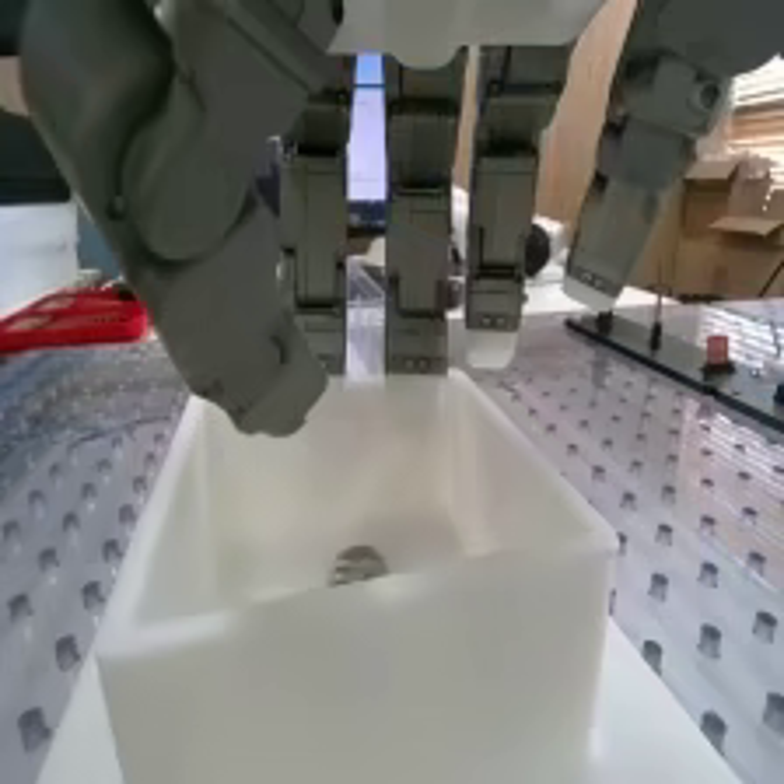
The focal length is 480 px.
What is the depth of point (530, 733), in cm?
11.4
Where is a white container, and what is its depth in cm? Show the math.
Location: (376, 684)
Endpoints: (120, 579), (610, 579)
Size in the image = 610 − 120 = 490 px
Physical size ≈ 10.8 cm
Depth = focal length × physical size / size in the image = 480 × 10.8 / 490 = 10.6 cm
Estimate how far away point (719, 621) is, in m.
0.175
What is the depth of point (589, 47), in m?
2.865
